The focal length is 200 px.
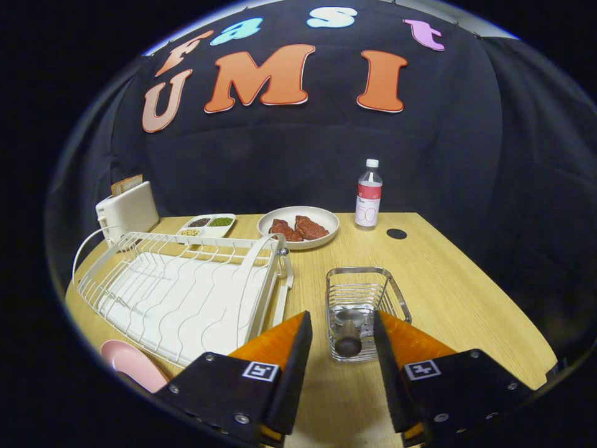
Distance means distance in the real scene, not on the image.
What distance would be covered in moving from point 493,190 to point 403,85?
558mm

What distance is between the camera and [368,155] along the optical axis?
0.565 metres

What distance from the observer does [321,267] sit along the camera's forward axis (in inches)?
13.65

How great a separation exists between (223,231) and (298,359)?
1.416ft

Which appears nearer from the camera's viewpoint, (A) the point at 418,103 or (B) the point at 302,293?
(B) the point at 302,293

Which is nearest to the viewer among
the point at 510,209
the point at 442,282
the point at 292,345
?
the point at 292,345

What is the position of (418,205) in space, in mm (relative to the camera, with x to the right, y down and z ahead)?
(416, -79, 622)

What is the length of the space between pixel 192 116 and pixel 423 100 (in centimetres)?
76.1

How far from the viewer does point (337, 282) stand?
30.6 cm

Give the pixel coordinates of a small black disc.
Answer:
[397, 234]

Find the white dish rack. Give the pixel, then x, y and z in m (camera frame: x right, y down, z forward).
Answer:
(186,285), at (-0.197, 0.114, 0.294)

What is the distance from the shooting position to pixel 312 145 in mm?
565

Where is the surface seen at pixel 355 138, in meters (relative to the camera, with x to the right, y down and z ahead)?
(0.157, -0.297, 0.544)

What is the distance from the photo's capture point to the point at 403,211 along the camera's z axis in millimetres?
638

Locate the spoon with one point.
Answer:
(349,333)

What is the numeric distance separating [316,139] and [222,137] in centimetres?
29.9

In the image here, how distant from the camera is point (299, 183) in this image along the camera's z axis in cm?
62.2

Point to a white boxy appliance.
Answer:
(127, 211)

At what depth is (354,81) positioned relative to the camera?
1.476ft

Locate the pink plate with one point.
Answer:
(133,364)

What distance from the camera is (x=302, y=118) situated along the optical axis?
52.7cm

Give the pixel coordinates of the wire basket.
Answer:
(365, 292)

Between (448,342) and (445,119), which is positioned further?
(445,119)
